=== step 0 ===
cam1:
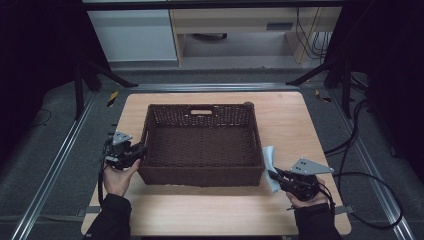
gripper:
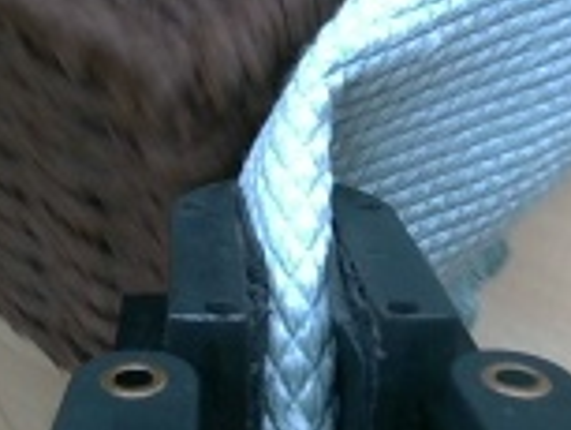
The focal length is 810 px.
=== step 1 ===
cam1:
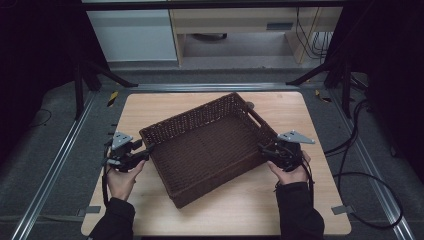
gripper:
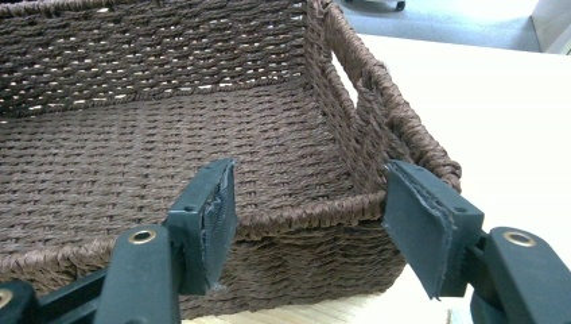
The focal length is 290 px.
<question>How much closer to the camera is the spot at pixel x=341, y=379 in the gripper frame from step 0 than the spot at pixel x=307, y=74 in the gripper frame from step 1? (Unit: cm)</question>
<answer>24.5 centimeters</answer>
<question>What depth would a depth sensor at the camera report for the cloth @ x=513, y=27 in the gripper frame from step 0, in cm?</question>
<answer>12.3 centimeters</answer>
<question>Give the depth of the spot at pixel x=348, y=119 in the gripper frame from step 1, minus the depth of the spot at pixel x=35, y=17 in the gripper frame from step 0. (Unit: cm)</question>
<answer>11.9 centimeters</answer>
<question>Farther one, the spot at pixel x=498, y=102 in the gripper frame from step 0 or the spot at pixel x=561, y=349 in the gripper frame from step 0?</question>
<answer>the spot at pixel x=561, y=349 in the gripper frame from step 0</answer>
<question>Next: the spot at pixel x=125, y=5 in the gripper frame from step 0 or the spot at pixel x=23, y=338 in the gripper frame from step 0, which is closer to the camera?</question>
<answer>the spot at pixel x=23, y=338 in the gripper frame from step 0</answer>
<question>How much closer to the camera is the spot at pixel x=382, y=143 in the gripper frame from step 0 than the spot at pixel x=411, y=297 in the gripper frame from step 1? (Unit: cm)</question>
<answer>7.1 centimeters</answer>
